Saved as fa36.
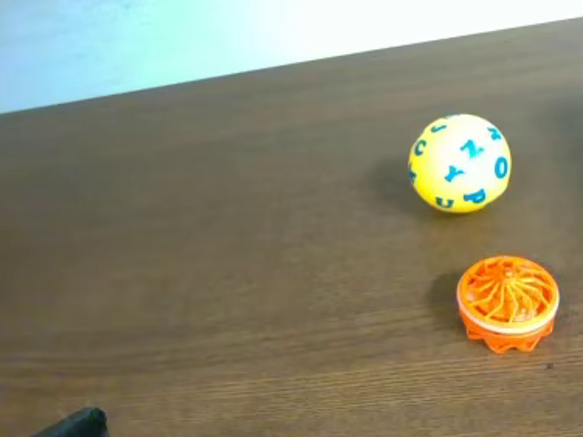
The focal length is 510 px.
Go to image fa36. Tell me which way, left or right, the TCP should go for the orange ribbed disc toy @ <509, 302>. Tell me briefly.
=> Right, judging by the image.
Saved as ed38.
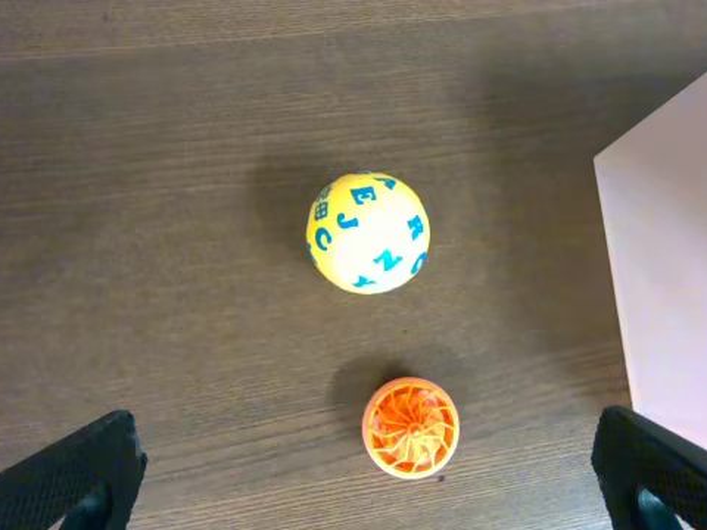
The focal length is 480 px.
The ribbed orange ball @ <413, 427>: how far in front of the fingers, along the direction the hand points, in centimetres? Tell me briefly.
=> Roughly 11.7 centimeters ahead of the tips.
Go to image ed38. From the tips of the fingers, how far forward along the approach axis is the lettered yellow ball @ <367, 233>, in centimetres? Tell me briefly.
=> About 14.4 centimeters.
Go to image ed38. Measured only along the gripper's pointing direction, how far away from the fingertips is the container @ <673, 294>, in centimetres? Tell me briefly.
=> Around 14.6 centimeters forward.
